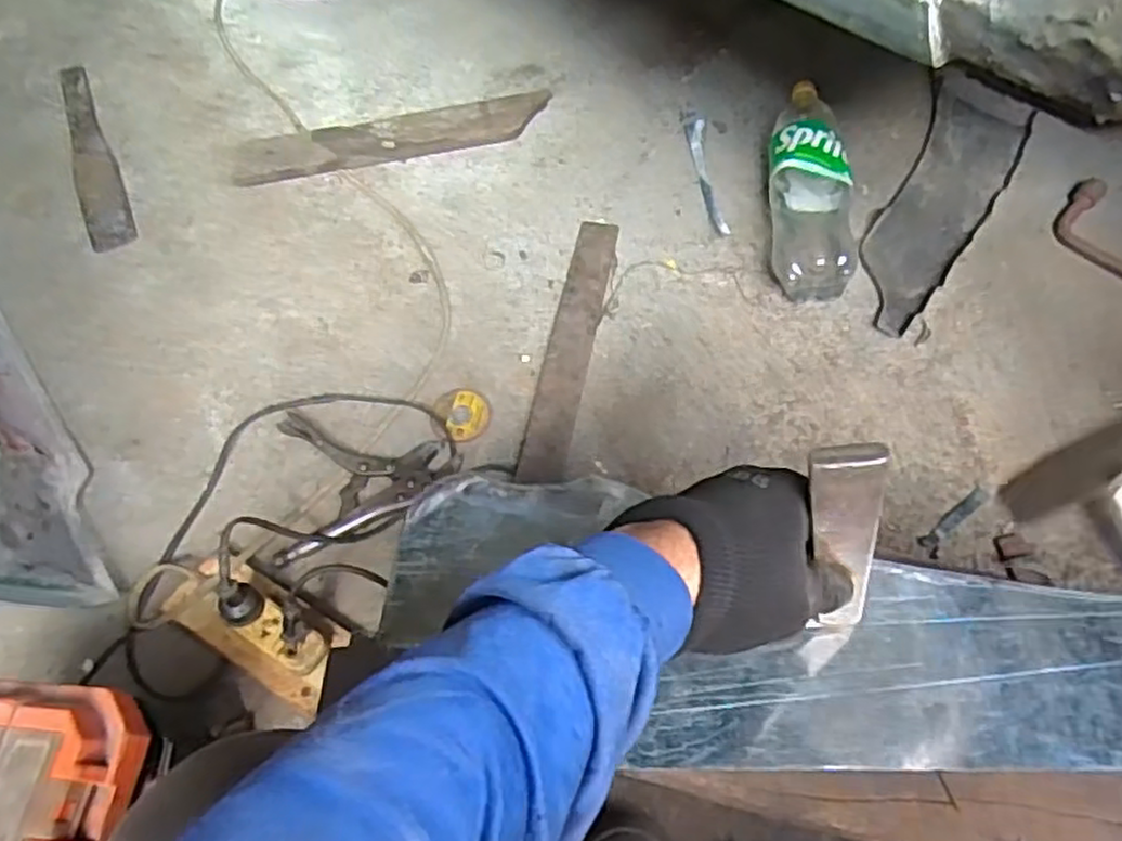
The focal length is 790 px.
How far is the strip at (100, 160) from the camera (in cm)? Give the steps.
Opposite edges: (67, 68), (116, 248)
Real size ≈ 26.9 cm
Size in the image = √((116 − 67)² + (248 − 68)²) = 187 px
Distance = focal length × real size / size in the image = 790 × 26.9 / 187 = 113.6 cm
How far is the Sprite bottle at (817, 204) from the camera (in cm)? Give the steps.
Opposite edges: (809, 80), (813, 300)
Real size ≈ 27.5 cm
Size in the image = √((813 − 809)² + (300 − 80)²) = 220 px
Distance = focal length × real size / size in the image = 790 × 27.5 / 220 = 98.8 cm
